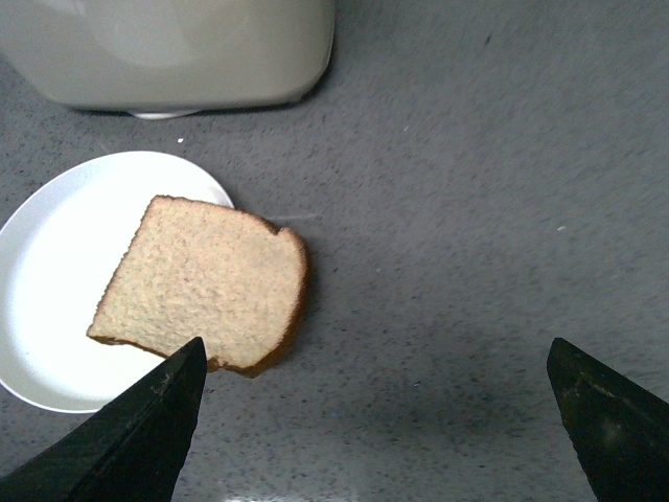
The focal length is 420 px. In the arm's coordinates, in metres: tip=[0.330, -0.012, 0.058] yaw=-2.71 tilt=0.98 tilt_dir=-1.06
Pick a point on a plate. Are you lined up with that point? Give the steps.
Plate: at (66, 240)
Spot straight below the gripper: (376, 415)
Error right in the picture ~ -0.227 m
Error up in the picture ~ 0.121 m
Picture right, in the arm's axes = (cos(yaw), sin(yaw)) = (cos(-2.71), sin(-2.71)) = (-0.908, -0.418)
Picture up, in the arm's axes = (-sin(yaw), cos(yaw)) = (0.418, -0.908)
Move = error right * picture right + error up * picture up = -0.227 * (-0.908, -0.418) + 0.121 * (0.418, -0.908) = (0.257, -0.015) m
Target = tip + move = (0.330, -0.012) + (0.257, -0.015) = (0.587, -0.027) m
Distance to move = sqrt(0.257**2 + (-0.015)**2) = 0.257 m
Lined up (within 0.02 m)? 0.257 >= 0.02, so no
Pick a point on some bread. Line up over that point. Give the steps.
Bread: at (207, 271)
Spot straight below the gripper: (376, 415)
Error right in the picture ~ -0.103 m
Error up in the picture ~ 0.083 m
Picture right, in the arm's axes = (cos(yaw), sin(yaw)) = (cos(-2.71), sin(-2.71)) = (-0.908, -0.418)
Picture up, in the arm's axes = (-sin(yaw), cos(yaw)) = (0.418, -0.908)
Move = error right * picture right + error up * picture up = -0.103 * (-0.908, -0.418) + 0.083 * (0.418, -0.908) = (0.128, -0.032) m
Target = tip + move = (0.330, -0.012) + (0.128, -0.032) = (0.458, -0.044) m
Distance to move = sqrt(0.128**2 + (-0.032)**2) = 0.132 m
Lined up already (within 0.02 m)? 0.132 >= 0.02, so no
